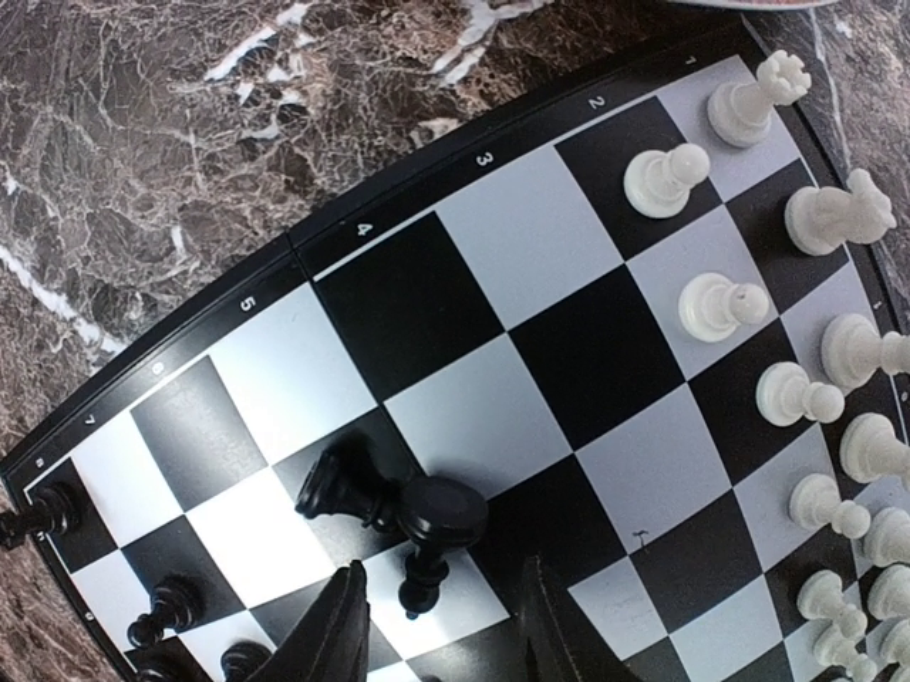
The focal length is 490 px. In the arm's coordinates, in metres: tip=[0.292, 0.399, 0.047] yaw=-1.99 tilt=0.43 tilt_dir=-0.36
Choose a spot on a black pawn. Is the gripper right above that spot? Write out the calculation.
Black pawn: pixel (175, 600)
Where the gripper would land: (444, 572)
Offset right in the picture ≈ -0.075 m
Offset up in the picture ≈ -0.020 m
Picture right, in the arm's axes = (cos(yaw), sin(yaw)) = (cos(-1.99), sin(-1.99)) = (-0.407, -0.913)
Picture up, in the arm's axes = (-sin(yaw), cos(yaw)) = (0.913, -0.407)
Move = offset right * picture right + offset up * picture up = -0.075 * (-0.407, -0.913) + (-0.020) * (0.913, -0.407) = (0.012, 0.077) m
Target = tip + move = (0.292, 0.399) + (0.012, 0.077) = (0.304, 0.476) m
Length of the move = sqrt(0.012^2 + 0.077^2) = 0.078 m
Lined up (within 0.02 m)? 0.078 >= 0.02, so no
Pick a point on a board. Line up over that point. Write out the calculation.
Board: pixel (469, 318)
Where the gripper would land: (444, 572)
Offset right in the picture ≈ 0.006 m
Offset up in the picture ≈ 0.056 m
Picture right, in the arm's axes = (cos(yaw), sin(yaw)) = (cos(-1.99), sin(-1.99)) = (-0.407, -0.913)
Picture up, in the arm's axes = (-sin(yaw), cos(yaw)) = (0.913, -0.407)
Move = offset right * picture right + offset up * picture up = 0.006 * (-0.407, -0.913) + 0.056 * (0.913, -0.407) = (0.049, -0.028) m
Target = tip + move = (0.292, 0.399) + (0.049, -0.028) = (0.341, 0.371) m
Length of the move = sqrt(0.049^2 + (-0.028)^2) = 0.056 m
Lined up before the move (within 0.02 m)? 0.056 >= 0.02, so no
